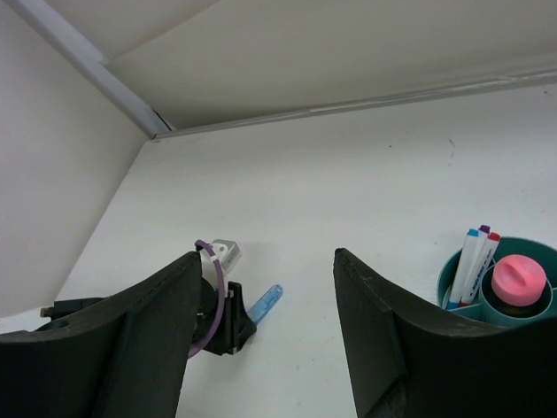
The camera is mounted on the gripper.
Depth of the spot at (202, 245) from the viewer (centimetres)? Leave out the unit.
46.9
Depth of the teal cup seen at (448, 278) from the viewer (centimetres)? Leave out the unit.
42.4
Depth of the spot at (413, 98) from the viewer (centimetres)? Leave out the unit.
71.4
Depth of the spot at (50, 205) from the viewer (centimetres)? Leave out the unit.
83.0
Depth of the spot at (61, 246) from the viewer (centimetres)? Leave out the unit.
84.5
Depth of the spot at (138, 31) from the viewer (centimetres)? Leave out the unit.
81.7
